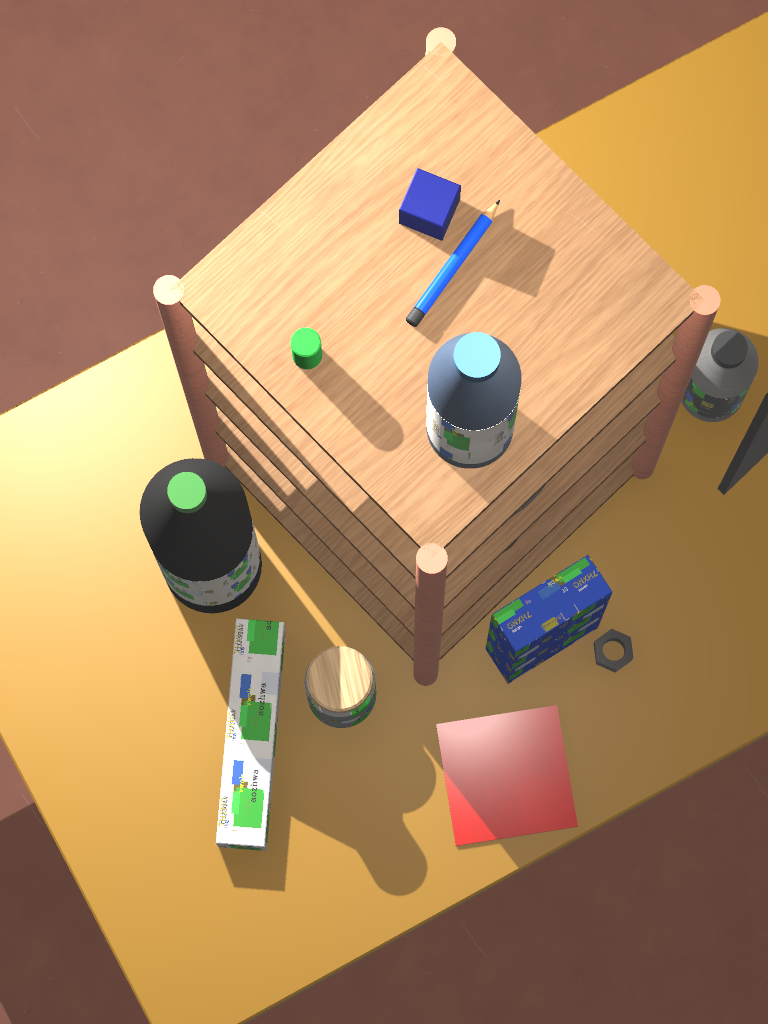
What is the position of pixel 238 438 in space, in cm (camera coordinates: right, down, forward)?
(-12.3, -6.2, 239.0)

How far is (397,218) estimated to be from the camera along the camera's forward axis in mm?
2016

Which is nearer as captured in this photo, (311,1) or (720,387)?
(720,387)

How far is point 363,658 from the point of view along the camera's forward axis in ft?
7.859

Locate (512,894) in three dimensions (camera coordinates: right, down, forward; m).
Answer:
(0.143, 0.424, 3.125)

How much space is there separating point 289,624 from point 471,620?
162 millimetres

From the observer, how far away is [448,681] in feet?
8.166

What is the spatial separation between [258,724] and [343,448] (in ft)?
1.708

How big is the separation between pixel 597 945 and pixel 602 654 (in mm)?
730

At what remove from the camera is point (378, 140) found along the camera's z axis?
2.028m

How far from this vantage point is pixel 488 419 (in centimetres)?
184.5

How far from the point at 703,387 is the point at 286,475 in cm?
41.1

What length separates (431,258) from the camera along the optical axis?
200.9cm

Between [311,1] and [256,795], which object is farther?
[311,1]

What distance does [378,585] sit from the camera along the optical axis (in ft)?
7.752

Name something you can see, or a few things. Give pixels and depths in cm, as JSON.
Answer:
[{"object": "cylinder", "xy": [306, 348], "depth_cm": 195.9}, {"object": "box", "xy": [547, 619], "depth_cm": 231.6}]

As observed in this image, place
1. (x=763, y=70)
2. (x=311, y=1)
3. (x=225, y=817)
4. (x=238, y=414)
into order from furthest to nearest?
1. (x=311, y=1)
2. (x=763, y=70)
3. (x=225, y=817)
4. (x=238, y=414)

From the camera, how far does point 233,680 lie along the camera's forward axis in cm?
245.0
